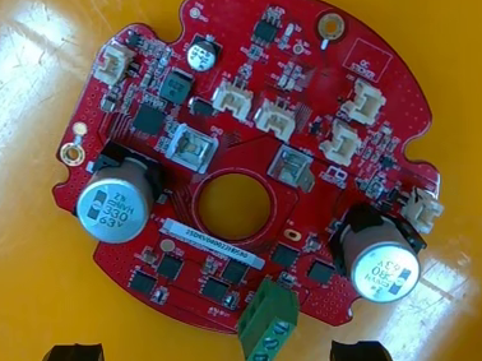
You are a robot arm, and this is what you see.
**Give your best guess for how wide the green block is. Reply in plain English.**
The real-world width of the green block is close to 2.1 cm.

**how wide the board is? Reply in plain English.**
The real width of the board is roughly 8.4 cm.

**Distance, the green block located at [267, 332] to the board located at [240, 165]? Reply in plain English.**
The board lies at a distance from the green block of about 4.0 cm.

